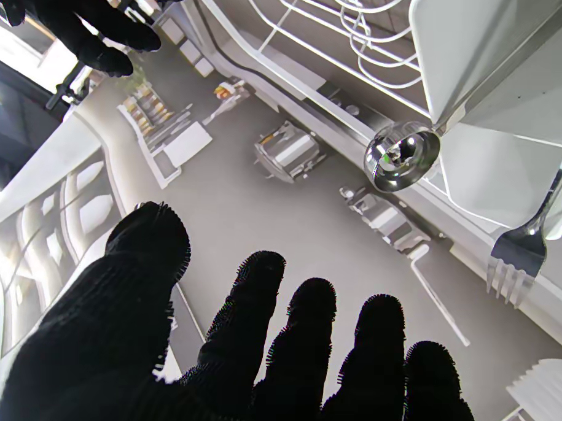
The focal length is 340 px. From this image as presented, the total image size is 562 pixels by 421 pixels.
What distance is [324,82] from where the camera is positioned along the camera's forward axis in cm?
67.0

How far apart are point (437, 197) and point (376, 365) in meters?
0.401

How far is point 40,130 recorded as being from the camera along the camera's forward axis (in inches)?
147.22

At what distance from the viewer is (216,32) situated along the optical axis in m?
0.876

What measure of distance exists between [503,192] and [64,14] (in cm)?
32.2

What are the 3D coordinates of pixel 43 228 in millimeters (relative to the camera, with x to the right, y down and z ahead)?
(-560, 43, 765)

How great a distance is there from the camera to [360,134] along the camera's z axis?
1.845 ft

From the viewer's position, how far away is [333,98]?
641 millimetres

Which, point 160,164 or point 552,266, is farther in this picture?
point 160,164

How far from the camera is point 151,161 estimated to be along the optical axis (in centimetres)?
73.3

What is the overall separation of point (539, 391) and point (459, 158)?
0.296 metres

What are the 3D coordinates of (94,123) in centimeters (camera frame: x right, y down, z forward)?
(-52.1, -24.4, 92.8)

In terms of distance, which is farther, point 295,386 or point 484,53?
point 484,53

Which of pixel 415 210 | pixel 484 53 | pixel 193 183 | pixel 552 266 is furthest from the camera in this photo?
pixel 193 183

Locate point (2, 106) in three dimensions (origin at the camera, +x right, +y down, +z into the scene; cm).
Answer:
(-287.4, -107.4, 336.9)

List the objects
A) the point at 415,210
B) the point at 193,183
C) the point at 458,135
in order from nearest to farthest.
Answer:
the point at 458,135
the point at 415,210
the point at 193,183

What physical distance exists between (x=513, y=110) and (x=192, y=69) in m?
0.888

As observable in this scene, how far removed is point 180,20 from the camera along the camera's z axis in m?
0.881

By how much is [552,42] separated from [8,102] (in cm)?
451.1

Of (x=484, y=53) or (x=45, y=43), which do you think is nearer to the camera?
(x=484, y=53)

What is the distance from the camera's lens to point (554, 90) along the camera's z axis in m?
0.129

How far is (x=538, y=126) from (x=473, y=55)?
0.127 ft

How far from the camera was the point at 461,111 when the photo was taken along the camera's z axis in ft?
0.452
